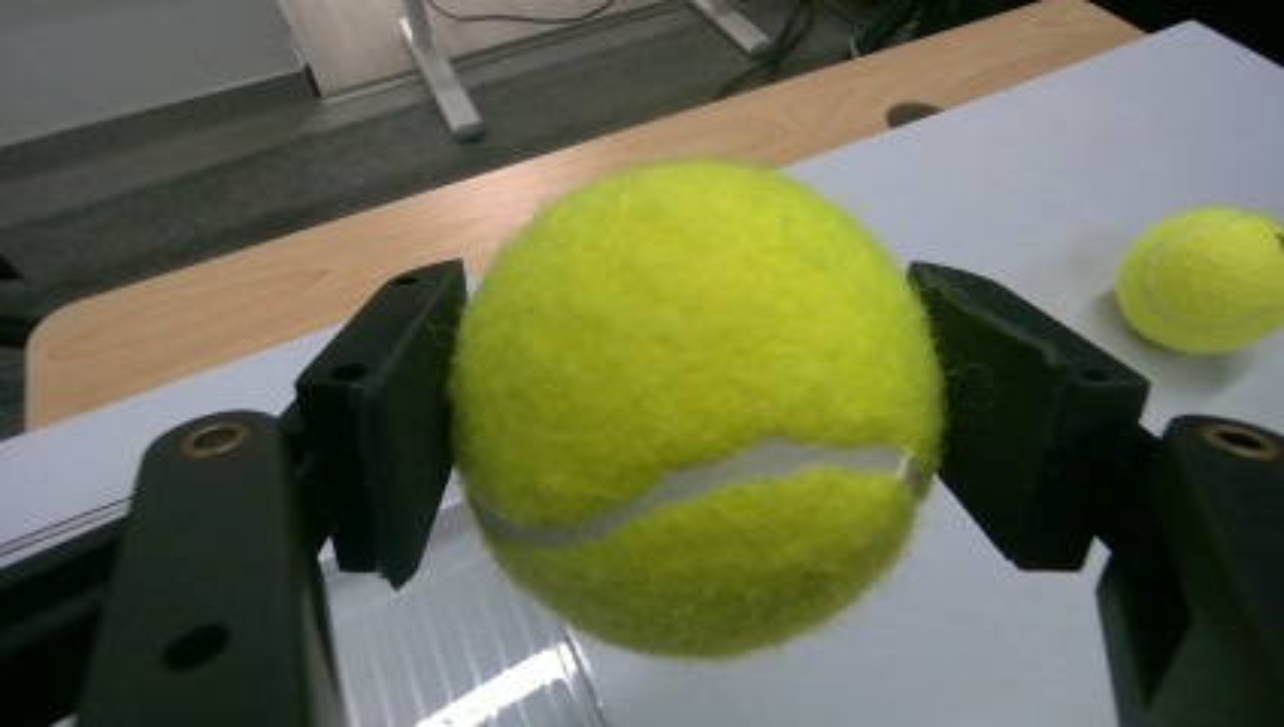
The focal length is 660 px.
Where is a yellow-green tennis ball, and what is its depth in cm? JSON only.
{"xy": [1200, 271], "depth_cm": 28.2}
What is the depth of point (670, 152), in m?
0.44
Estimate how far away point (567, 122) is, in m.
1.55
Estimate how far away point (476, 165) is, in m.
1.45
